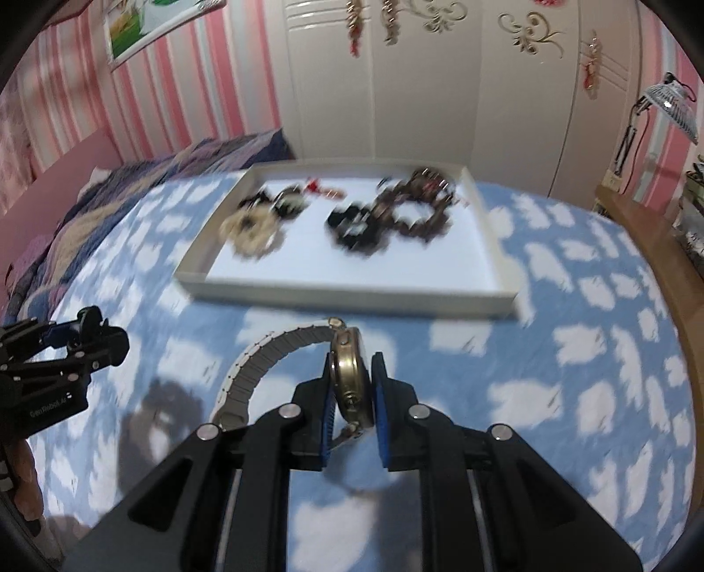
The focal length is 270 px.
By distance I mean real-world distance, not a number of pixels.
The direct distance between pixel x=381, y=121 and pixel x=222, y=81 works out to 1.291 metres.
Taking depth into account, pixel x=394, y=405 and pixel x=268, y=240 are 0.255 metres apart.
Between pixel x=381, y=121 and pixel x=268, y=240, the greater distance from the camera belongs to pixel x=381, y=121.
The estimated depth of pixel x=394, y=405 from the camera is 0.081 metres.
